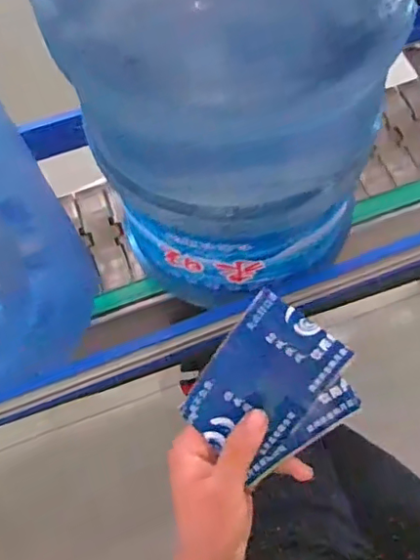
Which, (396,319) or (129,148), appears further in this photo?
(396,319)

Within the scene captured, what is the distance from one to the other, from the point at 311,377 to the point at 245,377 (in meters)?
0.045

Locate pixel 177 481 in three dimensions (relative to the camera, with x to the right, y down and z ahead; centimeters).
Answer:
(-2.2, 13.7, 37.7)

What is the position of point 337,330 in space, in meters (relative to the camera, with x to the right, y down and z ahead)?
(0.361, 0.144, 1.555)

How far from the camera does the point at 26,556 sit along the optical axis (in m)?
1.442

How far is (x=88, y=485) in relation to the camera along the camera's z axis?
5.073 feet

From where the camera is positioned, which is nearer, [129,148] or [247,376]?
[247,376]

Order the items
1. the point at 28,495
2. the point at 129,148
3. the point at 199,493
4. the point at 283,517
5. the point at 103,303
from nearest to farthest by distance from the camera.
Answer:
the point at 199,493 < the point at 129,148 < the point at 283,517 < the point at 103,303 < the point at 28,495

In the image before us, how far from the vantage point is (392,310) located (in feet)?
4.913

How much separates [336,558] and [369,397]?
1031 mm

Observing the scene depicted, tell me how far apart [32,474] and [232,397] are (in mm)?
1299

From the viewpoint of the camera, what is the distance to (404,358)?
150.3 cm

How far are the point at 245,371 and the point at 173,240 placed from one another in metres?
0.177

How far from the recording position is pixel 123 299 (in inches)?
27.09

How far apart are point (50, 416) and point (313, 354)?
1.315 meters

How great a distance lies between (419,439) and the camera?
150.9 cm

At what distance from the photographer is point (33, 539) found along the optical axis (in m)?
1.460

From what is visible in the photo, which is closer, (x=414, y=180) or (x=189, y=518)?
(x=189, y=518)

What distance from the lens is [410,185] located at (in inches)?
27.59

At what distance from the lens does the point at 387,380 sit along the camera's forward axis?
5.028 ft

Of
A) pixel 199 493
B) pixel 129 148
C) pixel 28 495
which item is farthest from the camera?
pixel 28 495

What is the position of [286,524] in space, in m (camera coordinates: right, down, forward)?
(0.083, 0.264, 0.595)

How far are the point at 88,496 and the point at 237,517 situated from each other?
4.315ft
